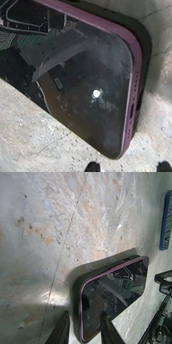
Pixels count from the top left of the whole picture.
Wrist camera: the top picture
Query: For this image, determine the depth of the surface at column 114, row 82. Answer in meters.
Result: 0.108 m.
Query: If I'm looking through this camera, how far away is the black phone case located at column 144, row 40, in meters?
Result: 0.101 m.
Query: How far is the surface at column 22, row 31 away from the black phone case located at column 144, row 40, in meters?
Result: 0.077 m.
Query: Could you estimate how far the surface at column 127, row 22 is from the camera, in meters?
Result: 0.103 m.
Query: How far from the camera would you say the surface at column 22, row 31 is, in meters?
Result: 0.143 m.
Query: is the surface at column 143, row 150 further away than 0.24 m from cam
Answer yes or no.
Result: No.
